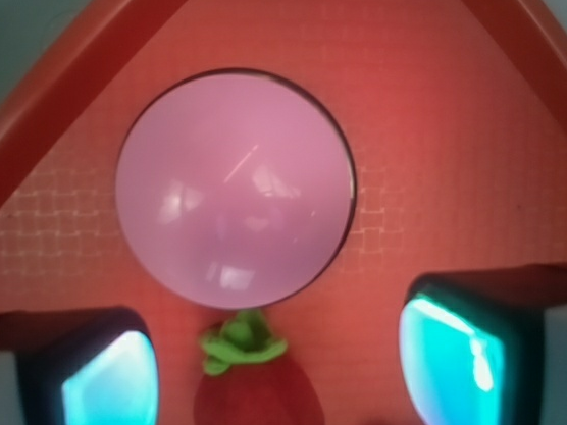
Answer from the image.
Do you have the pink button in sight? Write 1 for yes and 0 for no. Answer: 1
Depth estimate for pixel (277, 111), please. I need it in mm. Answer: 98
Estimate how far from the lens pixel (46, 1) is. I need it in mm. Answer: 121
